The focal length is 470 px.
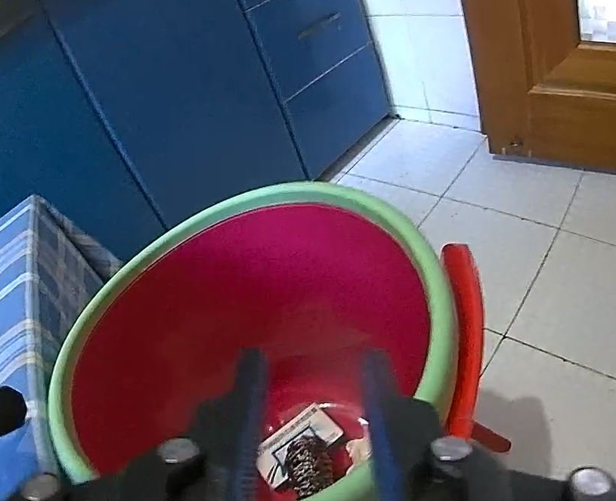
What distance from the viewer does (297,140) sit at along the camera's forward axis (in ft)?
3.650

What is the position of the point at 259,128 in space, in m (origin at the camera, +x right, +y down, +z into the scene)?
(-0.110, -0.274, 1.020)

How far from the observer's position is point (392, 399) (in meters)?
0.096

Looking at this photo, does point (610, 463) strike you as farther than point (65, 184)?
No

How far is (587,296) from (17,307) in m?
0.869

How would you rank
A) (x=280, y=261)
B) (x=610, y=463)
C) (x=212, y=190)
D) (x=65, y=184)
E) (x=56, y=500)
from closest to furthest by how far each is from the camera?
(x=56, y=500), (x=280, y=261), (x=610, y=463), (x=65, y=184), (x=212, y=190)

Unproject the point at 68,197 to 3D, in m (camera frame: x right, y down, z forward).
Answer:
(-0.427, -0.093, 0.745)

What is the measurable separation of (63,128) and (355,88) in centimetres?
78.6

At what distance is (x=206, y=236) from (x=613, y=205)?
0.922 m

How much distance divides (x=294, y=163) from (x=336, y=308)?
0.804 m

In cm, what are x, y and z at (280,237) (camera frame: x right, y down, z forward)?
(-2.1, -1.0, 35.0)

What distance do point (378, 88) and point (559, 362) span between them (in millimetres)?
913

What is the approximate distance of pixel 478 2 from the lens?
81.9cm

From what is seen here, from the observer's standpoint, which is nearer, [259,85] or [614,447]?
[614,447]

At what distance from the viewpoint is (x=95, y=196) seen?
78.4cm

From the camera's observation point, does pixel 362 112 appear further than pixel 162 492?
Yes

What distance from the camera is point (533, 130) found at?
3.164 ft

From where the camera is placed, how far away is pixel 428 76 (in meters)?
1.198

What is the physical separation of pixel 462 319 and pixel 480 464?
182mm

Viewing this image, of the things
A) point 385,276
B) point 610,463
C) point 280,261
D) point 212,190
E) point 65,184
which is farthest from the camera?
point 212,190

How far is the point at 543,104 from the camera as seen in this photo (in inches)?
35.41

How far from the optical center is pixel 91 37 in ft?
2.232

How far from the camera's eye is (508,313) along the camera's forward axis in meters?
0.793
